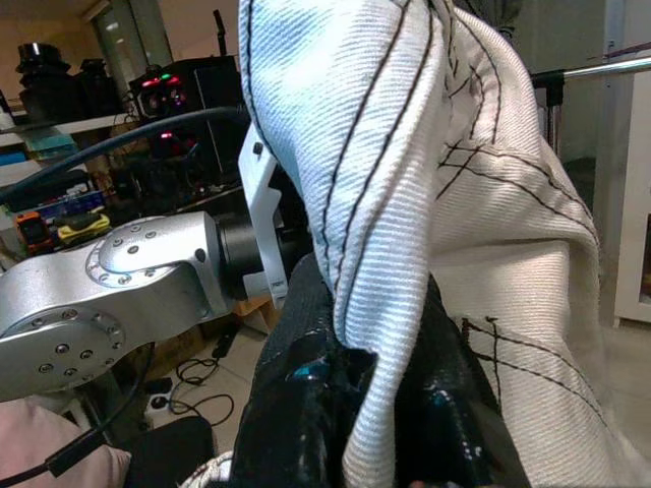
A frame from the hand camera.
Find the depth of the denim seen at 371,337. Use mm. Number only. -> 57
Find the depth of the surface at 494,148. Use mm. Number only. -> 113
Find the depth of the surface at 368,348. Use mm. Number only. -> 57
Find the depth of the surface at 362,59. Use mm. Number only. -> 59
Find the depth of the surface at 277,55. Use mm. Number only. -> 67
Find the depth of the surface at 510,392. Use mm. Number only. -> 92
